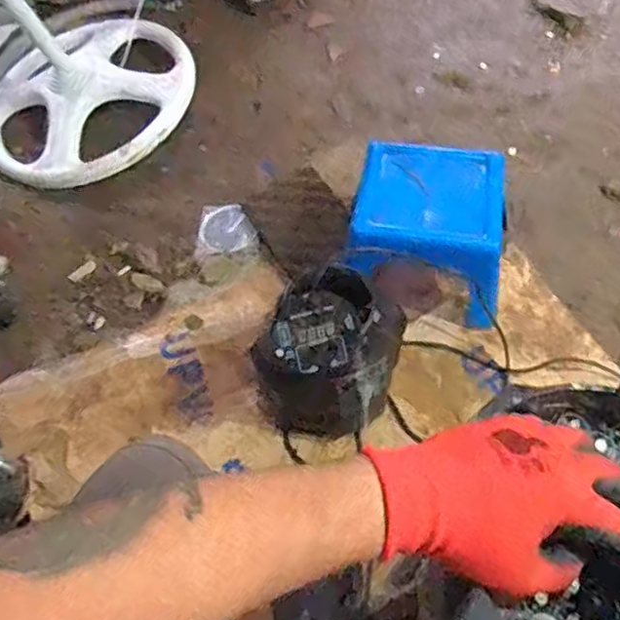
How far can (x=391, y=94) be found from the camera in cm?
143.9

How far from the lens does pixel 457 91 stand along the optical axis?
1.424 metres

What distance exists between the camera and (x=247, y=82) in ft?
4.711

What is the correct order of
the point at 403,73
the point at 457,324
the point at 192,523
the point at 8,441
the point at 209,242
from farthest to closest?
the point at 403,73 → the point at 209,242 → the point at 457,324 → the point at 8,441 → the point at 192,523

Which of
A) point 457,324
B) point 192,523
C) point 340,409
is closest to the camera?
point 192,523

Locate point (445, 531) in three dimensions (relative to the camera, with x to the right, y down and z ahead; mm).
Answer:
(76, 123, 363)

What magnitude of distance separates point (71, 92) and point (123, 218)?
0.954 feet

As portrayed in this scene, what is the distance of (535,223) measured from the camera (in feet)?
4.064

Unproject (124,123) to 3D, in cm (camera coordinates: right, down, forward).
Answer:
(-39.5, -40.0, 138.2)

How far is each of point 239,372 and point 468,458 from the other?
762 millimetres

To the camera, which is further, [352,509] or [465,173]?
[465,173]

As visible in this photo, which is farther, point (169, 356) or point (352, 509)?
point (169, 356)

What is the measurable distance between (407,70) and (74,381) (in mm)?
994

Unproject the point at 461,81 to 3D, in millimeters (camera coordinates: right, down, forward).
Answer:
(355, -536, 1438)

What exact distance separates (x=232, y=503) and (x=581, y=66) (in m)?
1.449

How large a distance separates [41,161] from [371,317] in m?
0.837

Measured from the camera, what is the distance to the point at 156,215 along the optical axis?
1.383 m

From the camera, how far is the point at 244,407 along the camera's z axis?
40.85 inches

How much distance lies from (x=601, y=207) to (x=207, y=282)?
79.7 cm

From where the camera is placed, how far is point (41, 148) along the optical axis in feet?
4.469

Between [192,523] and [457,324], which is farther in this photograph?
[457,324]

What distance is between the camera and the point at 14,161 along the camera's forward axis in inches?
53.59

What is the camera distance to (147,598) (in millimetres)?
317
